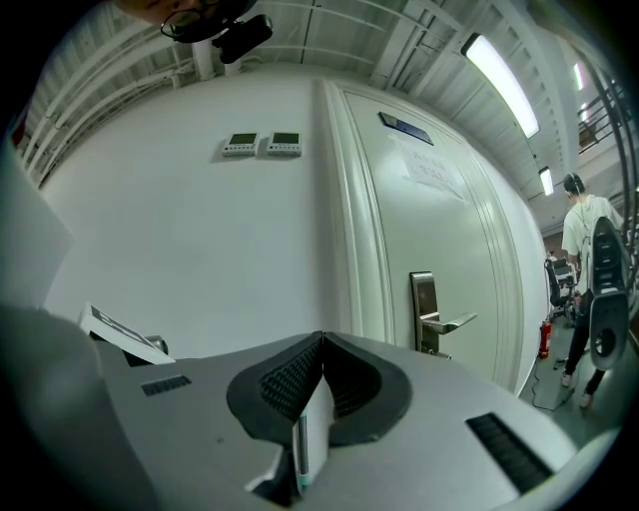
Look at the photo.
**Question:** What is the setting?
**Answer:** Indoors, by a white wall and door

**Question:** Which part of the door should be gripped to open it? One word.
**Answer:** Handle

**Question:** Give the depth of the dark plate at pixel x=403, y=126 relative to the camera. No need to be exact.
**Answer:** 0.50m

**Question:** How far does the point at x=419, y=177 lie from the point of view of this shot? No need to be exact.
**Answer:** 0.41m

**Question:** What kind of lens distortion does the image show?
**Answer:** The image has strong fisheye distortion, with curved lines and dark corners.

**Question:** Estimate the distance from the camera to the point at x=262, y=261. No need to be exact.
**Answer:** 0.25m

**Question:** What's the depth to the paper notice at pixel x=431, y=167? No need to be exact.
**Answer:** 0.46m

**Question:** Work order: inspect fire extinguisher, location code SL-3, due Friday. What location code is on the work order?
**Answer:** The location code is SL-3.

